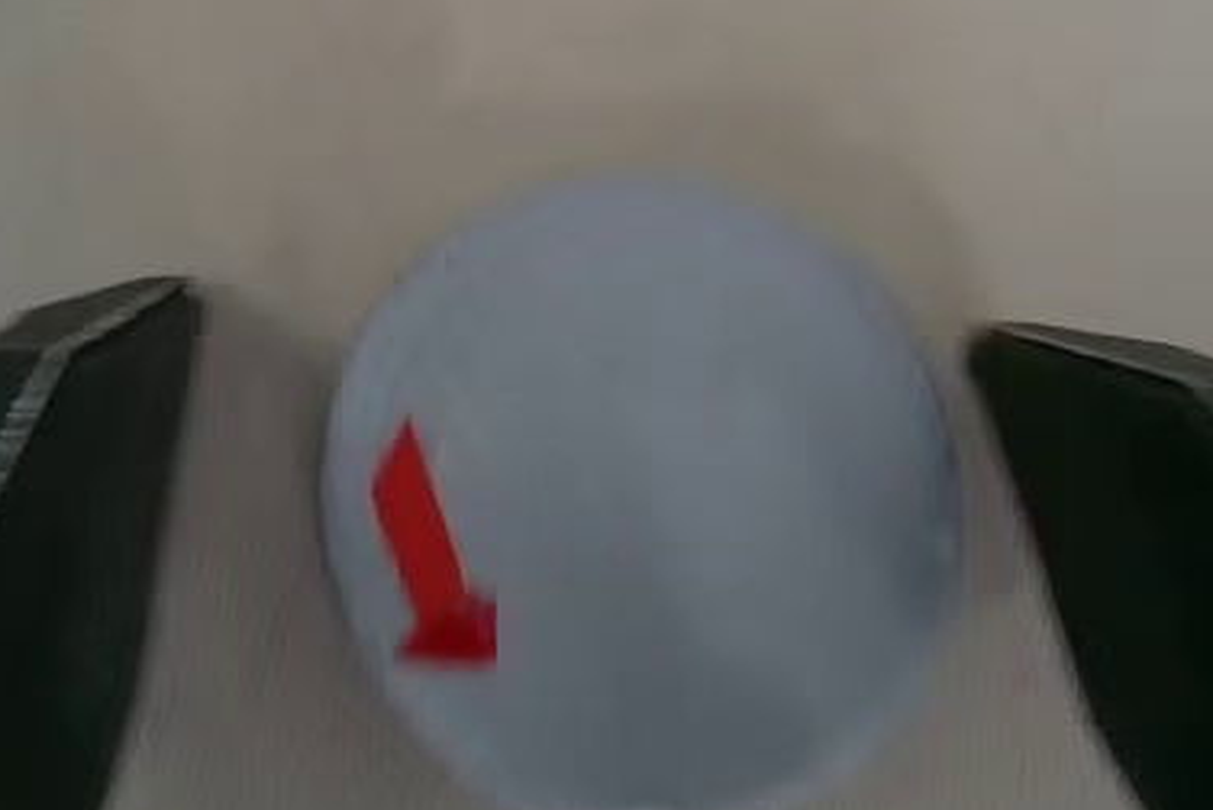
Please check if the lid near (643,495)'s width goes beyond 100 mm. Answer yes or no. Answer: No.
